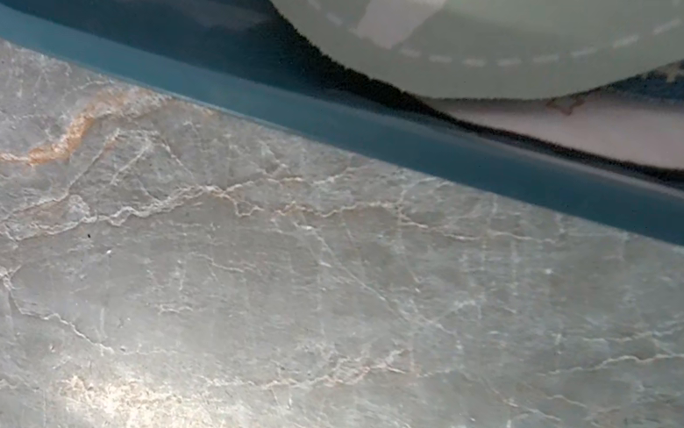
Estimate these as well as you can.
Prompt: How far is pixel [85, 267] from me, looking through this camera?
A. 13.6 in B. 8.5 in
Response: B.

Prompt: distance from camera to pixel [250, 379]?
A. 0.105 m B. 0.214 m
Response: B.

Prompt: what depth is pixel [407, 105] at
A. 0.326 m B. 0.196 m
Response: B.

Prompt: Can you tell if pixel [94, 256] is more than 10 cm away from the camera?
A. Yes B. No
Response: A.

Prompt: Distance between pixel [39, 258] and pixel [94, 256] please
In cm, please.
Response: 2.5 cm

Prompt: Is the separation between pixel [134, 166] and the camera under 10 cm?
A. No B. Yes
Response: A.

